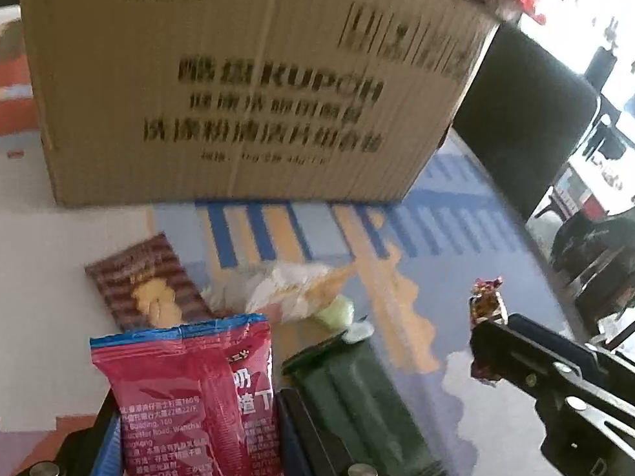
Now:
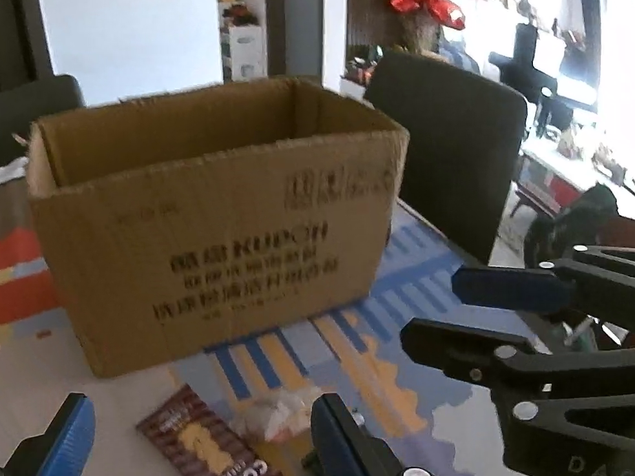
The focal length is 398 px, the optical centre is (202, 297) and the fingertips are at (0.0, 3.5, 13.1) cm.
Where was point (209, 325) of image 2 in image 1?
[208, 167]
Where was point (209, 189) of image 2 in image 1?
out of view
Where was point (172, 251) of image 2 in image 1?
[184, 50]
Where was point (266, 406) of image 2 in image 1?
[256, 274]
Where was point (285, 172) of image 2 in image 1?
out of view
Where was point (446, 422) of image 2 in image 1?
[459, 375]
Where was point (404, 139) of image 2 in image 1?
[491, 28]
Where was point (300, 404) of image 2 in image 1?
[301, 281]
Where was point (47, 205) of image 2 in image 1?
out of view
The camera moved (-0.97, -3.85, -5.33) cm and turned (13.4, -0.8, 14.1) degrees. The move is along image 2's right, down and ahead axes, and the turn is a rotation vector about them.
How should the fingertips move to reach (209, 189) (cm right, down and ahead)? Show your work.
In image 1: out of view, so can't triangulate
Estimated depth ≈ 19.8 cm
Right of the camera = (x - centre x) * depth / focal length = (209 - 202) * 19.8 / 398 = 0.3 cm
Down from the camera = (y - centre y) * depth / focal length = (189 - 297) * 19.8 / 398 = -5.4 cm
From the fingertips = (right, down, depth) - fingertips = (0.3, -5.4, 19.8) - (0.0, 3.5, 13.1) = (0.3, -8.9, 6.7) cm
Is that point where the fingertips would close? no
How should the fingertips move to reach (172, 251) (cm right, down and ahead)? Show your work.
In image 1: (184, 50)
Lens distortion: too large to triangulate
Estimated depth ≈ 21.8 cm
Right of the camera = (x - centre x) * depth / focal length = (172 - 202) * 21.8 / 398 = -1.6 cm
Down from the camera = (y - centre y) * depth / focal length = (251 - 297) * 21.8 / 398 = -2.5 cm
From the fingertips = (right, down, depth) - fingertips = (-1.6, -2.5, 21.8) - (0.0, 3.5, 13.1) = (-1.6, -6.0, 8.7) cm
Is that point where the fingertips would close? no
